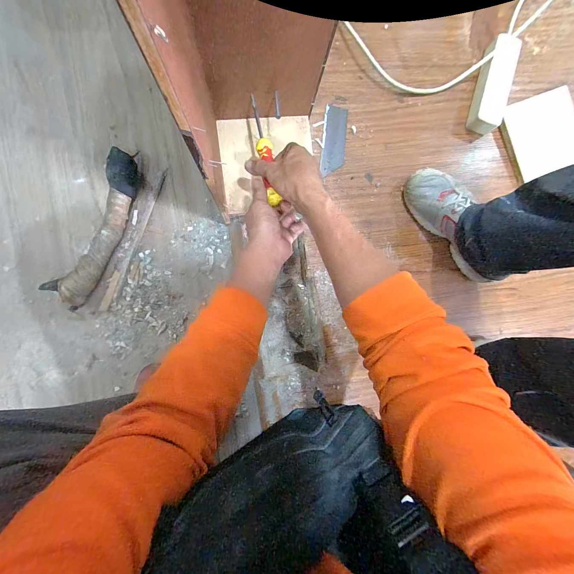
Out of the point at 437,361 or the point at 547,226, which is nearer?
the point at 437,361

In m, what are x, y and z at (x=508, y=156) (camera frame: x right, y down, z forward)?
(0.510, -0.301, 0.611)

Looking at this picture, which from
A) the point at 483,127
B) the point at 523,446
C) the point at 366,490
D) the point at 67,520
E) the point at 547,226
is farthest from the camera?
the point at 483,127

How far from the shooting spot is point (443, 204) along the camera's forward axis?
21.12 inches

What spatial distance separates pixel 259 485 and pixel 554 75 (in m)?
1.040

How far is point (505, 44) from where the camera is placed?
1.884 ft

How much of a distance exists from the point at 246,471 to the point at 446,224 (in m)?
0.560

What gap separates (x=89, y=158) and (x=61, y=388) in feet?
1.498

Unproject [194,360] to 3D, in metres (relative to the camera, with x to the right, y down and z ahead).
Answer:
(-0.095, 0.076, 0.273)

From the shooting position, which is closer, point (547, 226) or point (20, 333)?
point (547, 226)

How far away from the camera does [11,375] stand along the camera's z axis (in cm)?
50.4

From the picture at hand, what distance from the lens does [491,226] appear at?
0.460 meters

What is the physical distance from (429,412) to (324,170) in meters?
0.515

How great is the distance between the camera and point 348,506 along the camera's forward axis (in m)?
0.222

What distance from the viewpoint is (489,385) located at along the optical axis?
0.725 ft

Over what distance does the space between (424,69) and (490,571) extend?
0.837 metres

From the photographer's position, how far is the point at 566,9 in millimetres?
640

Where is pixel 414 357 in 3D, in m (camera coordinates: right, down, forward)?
(0.116, 0.064, 0.242)

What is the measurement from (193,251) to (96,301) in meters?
0.212

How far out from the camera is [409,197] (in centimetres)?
57.2

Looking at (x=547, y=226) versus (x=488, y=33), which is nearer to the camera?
(x=547, y=226)

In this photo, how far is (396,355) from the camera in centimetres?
25.4

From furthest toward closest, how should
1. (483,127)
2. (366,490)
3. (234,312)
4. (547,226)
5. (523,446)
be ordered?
(483,127)
(547,226)
(234,312)
(366,490)
(523,446)
